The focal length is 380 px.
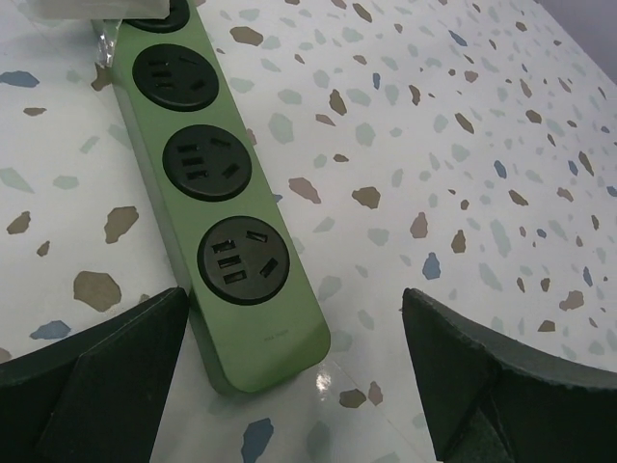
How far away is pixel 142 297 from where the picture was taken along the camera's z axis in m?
0.155

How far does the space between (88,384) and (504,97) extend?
36.8 cm

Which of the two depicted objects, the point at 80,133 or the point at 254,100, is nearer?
the point at 80,133

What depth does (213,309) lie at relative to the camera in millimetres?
135

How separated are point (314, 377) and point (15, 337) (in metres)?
0.117

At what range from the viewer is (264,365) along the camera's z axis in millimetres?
135

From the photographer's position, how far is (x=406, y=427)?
7.06 inches

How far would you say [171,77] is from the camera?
0.535ft

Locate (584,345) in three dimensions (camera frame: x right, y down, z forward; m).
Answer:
(0.183, 0.075, 0.252)

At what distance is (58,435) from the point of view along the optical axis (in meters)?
0.072

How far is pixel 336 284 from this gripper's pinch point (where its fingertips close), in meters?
0.050

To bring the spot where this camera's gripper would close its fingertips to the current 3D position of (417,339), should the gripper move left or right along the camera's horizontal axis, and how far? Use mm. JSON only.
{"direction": "right", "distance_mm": 43}

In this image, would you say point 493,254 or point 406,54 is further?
point 406,54

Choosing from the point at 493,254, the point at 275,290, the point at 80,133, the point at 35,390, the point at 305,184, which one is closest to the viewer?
the point at 35,390

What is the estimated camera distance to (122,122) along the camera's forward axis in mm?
180

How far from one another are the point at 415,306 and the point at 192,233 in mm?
85

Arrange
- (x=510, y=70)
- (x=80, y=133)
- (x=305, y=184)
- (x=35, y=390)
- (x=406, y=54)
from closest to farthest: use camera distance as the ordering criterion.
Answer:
(x=35, y=390) → (x=80, y=133) → (x=305, y=184) → (x=406, y=54) → (x=510, y=70)

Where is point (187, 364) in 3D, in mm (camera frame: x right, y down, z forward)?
(-52, 53, 152)

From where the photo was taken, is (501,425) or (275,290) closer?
(501,425)

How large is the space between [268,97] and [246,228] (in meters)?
0.109

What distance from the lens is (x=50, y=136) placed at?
164 millimetres

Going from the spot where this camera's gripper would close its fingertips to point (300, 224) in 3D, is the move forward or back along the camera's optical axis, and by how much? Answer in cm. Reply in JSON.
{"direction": "forward", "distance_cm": 5.1}

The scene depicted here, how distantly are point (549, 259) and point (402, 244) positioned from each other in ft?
0.425

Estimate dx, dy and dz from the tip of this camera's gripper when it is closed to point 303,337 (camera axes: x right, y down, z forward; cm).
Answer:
(0.4, 1.5, -0.5)

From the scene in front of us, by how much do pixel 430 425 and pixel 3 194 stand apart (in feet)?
0.591

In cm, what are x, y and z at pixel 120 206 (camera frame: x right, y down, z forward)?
(-8.6, -1.2, 16.5)

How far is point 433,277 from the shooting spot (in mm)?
221
